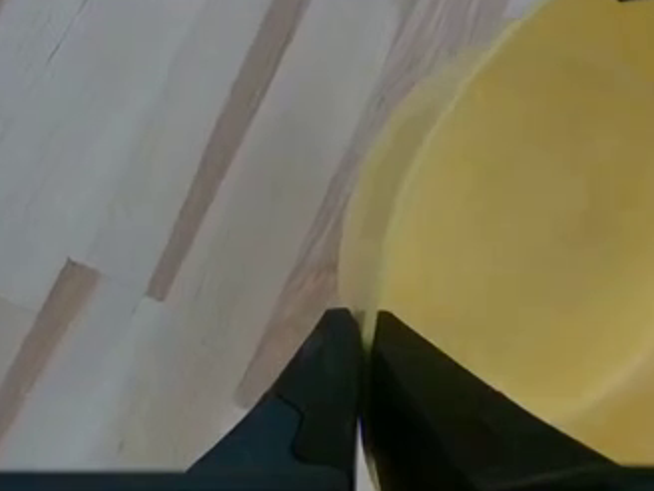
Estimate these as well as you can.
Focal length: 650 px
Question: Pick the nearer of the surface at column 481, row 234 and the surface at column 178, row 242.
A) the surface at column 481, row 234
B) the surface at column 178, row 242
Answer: A

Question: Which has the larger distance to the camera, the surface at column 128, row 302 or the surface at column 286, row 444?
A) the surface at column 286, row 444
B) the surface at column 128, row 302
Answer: B

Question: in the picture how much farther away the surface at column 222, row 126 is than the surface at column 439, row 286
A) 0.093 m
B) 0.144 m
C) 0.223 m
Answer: B

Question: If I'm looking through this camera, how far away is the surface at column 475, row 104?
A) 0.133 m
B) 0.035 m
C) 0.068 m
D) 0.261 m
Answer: A

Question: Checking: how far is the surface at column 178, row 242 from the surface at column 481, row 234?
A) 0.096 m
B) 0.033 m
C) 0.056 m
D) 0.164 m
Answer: D

